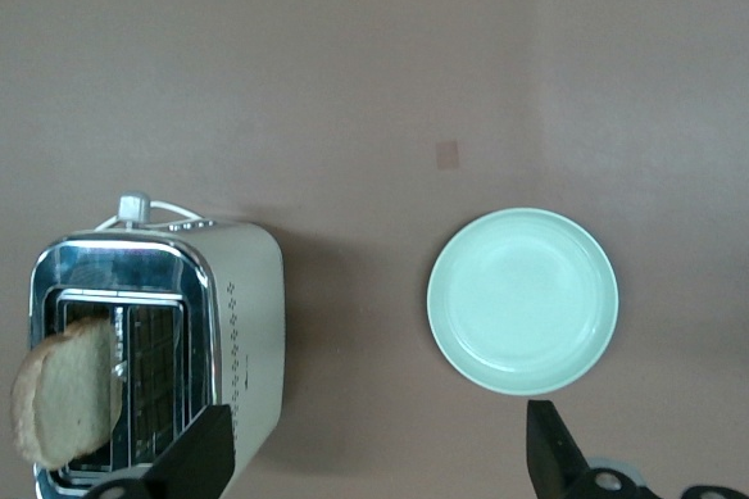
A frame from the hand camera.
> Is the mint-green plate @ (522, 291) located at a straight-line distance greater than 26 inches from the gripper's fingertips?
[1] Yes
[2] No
2
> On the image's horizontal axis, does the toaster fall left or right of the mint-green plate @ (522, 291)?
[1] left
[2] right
1
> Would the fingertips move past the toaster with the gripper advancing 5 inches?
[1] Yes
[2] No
2
